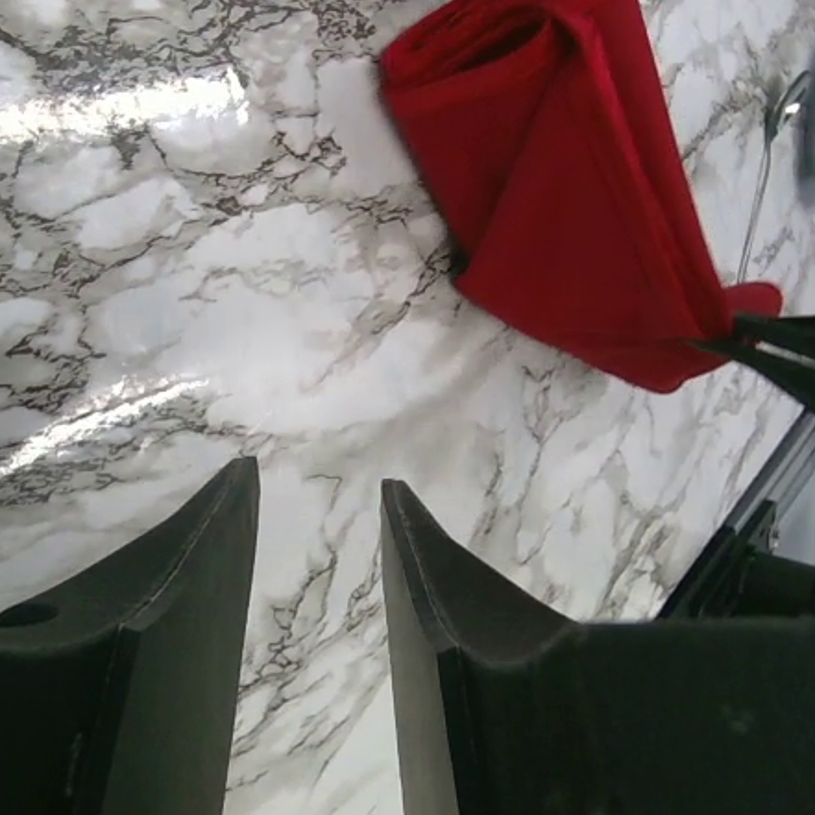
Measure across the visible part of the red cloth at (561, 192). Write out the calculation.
Actual size ~ 7.6 cm
Opposite edges: (459, 240), (674, 141)
Size in the image = sqrt((674 - 459)**2 + (240 - 141)**2) = 237 px
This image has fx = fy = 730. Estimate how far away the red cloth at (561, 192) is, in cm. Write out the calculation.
Depth = focal length * actual size / size in the image = 730 * 7.6 / 237 = 23.4 cm
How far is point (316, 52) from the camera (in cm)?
21.0
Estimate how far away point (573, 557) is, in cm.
39.4
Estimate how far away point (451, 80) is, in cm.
22.1
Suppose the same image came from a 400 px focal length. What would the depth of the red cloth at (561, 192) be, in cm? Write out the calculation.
Depth = focal length * actual size / size in the image = 400 * 7.6 / 237 = 12.8 cm
